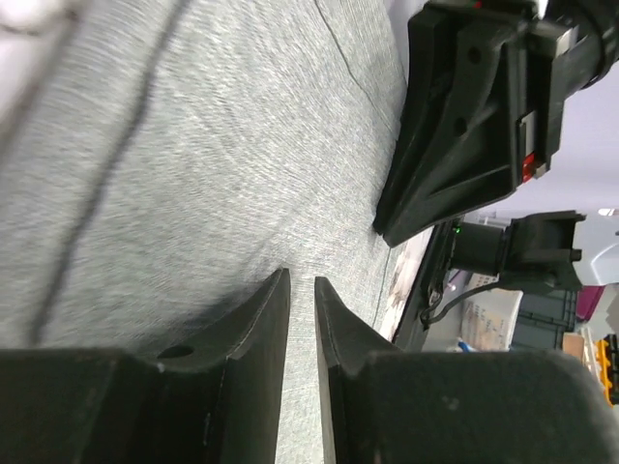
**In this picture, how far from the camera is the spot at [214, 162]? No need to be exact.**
Approximately 4 in.

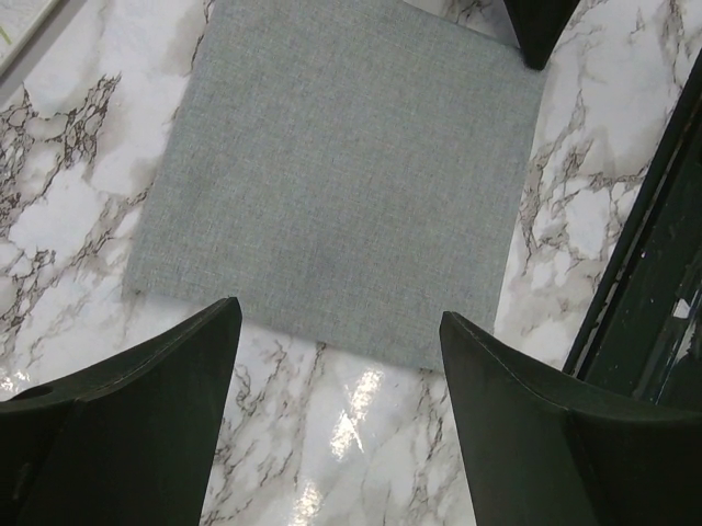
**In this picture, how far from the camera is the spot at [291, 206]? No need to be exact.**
Approximately 12 in.

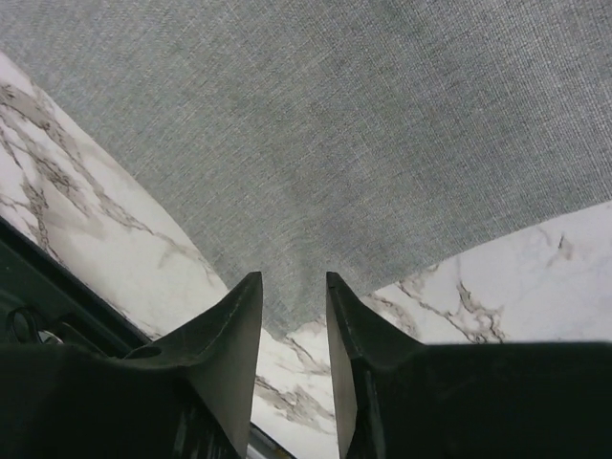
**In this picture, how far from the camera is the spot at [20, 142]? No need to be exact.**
Approximately 8 in.

